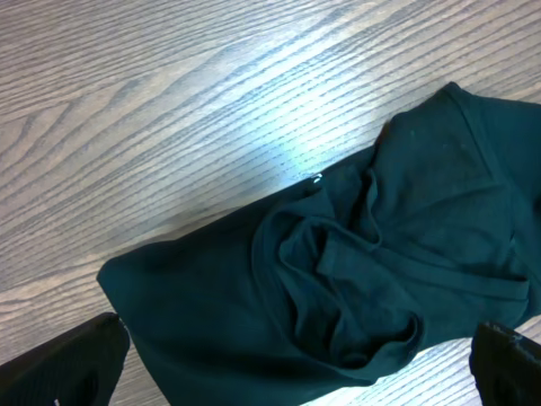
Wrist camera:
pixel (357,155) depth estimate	30.0 cm
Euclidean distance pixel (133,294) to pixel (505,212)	28.9 cm
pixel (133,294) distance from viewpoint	28.7 cm
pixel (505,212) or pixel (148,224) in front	pixel (505,212)
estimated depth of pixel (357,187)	29.3 cm
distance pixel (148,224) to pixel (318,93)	17.9 cm
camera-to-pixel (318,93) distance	30.7 cm
